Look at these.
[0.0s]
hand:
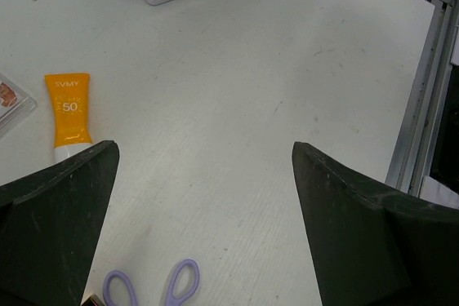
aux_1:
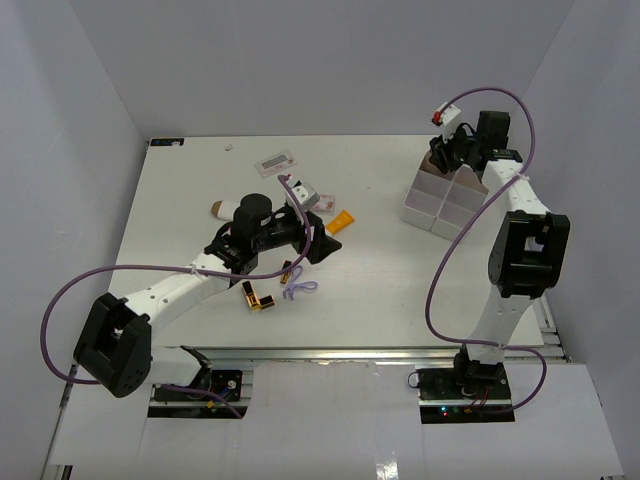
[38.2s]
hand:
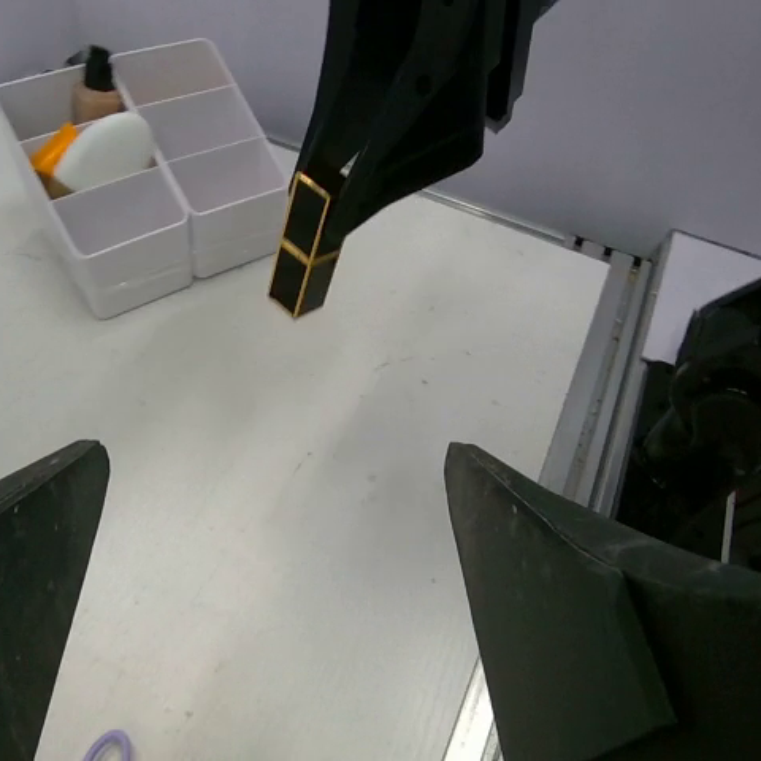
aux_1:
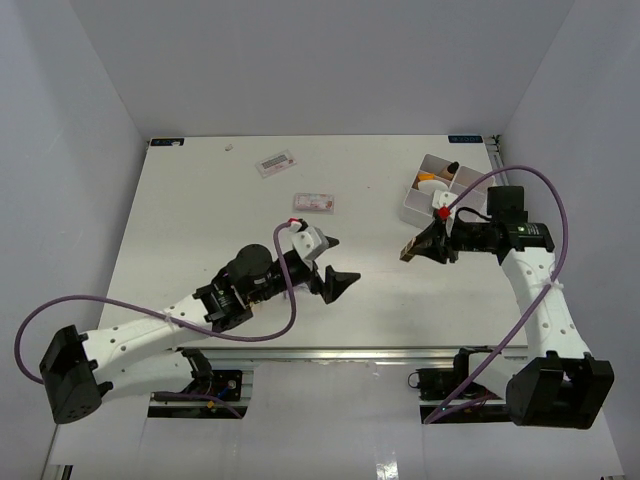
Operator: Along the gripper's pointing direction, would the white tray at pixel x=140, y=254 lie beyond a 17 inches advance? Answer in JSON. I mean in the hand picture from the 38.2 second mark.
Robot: {"estimate": false}
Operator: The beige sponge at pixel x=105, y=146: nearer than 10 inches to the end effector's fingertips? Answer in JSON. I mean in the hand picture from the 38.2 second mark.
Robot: {"estimate": false}
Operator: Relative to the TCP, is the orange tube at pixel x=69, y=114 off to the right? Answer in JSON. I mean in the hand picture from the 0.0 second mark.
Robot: {"estimate": false}
